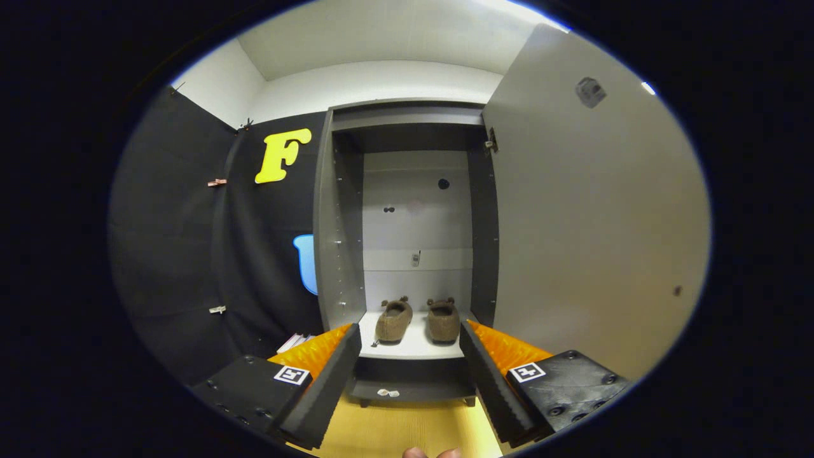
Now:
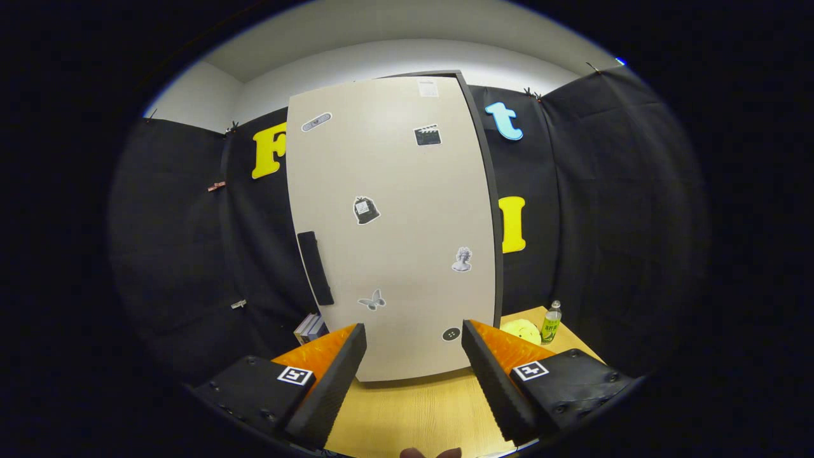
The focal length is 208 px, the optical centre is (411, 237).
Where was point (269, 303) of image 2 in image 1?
[250, 313]
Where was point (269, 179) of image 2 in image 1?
[273, 186]
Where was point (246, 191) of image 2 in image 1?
[246, 194]
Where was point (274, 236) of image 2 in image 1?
[266, 246]
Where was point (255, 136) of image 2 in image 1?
[267, 138]
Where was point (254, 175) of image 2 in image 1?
[257, 180]
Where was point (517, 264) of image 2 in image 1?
hidden
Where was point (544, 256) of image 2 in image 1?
hidden
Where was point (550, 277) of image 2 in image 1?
hidden
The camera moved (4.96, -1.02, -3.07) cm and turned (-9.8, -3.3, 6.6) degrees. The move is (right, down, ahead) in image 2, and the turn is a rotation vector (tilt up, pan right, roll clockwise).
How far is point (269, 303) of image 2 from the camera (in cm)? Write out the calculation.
In image 1: (250, 313)
Lens distortion: too large to triangulate
Estimated depth ≈ 75.5 cm
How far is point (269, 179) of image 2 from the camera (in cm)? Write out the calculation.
In image 1: (273, 186)
Lens distortion: too large to triangulate
Estimated depth ≈ 72.7 cm
